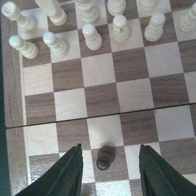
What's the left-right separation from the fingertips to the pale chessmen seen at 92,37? 16 millimetres left.
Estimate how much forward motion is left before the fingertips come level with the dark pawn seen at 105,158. Around 16 millimetres.
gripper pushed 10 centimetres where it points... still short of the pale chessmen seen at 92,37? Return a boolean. False
